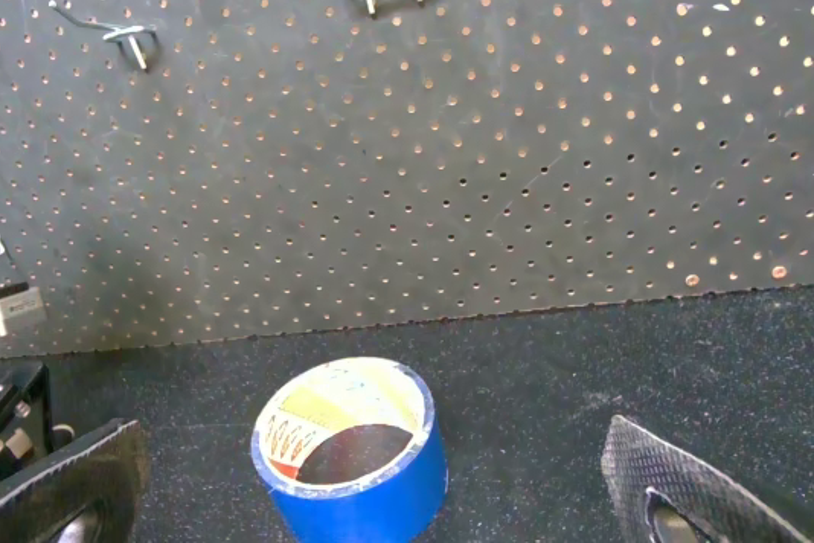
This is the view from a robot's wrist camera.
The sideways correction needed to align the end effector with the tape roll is 20 mm left.
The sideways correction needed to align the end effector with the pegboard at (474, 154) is 58 mm right.
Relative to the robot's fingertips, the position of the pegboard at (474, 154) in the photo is higher.
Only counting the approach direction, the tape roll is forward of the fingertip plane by 133 mm.
